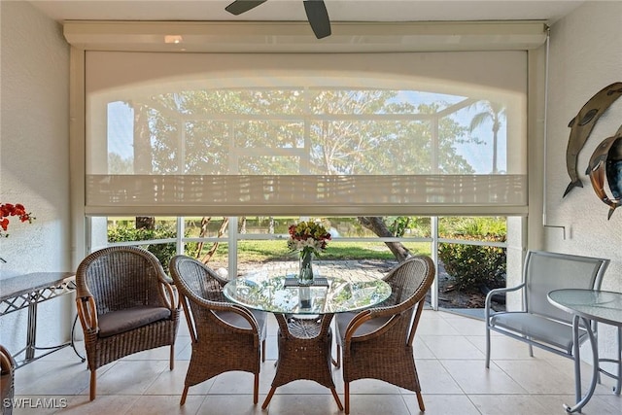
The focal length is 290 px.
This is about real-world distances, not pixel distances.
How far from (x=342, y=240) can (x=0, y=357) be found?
2.77 metres

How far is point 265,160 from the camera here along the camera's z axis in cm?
293

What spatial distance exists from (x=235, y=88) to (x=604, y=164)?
3.19m

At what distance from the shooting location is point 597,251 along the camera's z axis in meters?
2.38

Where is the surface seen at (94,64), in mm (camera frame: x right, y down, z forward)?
(-2145, -1417, 2896)

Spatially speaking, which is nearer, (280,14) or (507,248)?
(280,14)

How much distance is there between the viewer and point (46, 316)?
266 cm

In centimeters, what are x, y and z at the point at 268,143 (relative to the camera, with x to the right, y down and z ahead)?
(-42, -64, 293)

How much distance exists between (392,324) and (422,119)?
208cm

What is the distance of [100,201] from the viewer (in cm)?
290

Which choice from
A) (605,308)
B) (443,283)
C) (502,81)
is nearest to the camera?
(605,308)

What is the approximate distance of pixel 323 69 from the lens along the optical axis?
9.66 ft

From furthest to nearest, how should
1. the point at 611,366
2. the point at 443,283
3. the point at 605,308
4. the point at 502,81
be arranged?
the point at 443,283 > the point at 502,81 > the point at 611,366 > the point at 605,308

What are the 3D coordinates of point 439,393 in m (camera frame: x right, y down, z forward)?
(0.91, 1.32, 2.07)

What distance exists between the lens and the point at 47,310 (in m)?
2.67

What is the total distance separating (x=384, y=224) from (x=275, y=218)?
49.9 inches

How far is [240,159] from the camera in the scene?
2.92m

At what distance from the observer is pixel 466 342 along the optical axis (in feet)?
9.20

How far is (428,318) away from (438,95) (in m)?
2.44

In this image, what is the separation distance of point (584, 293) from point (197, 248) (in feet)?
11.6

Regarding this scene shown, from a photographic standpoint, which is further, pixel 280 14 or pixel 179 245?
pixel 179 245

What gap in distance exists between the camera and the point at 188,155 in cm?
290
